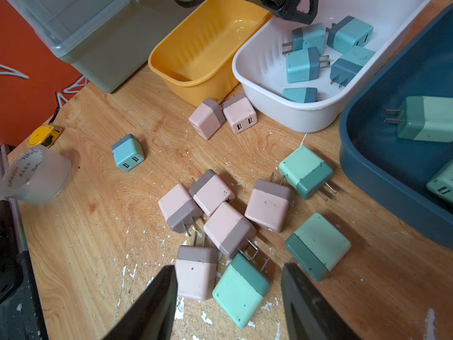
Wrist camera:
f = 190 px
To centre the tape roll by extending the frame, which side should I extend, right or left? Left
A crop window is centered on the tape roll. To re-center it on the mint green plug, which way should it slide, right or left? Right
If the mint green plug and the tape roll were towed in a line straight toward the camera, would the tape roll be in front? No
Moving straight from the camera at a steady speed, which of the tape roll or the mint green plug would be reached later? The tape roll
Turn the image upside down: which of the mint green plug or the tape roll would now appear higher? The mint green plug
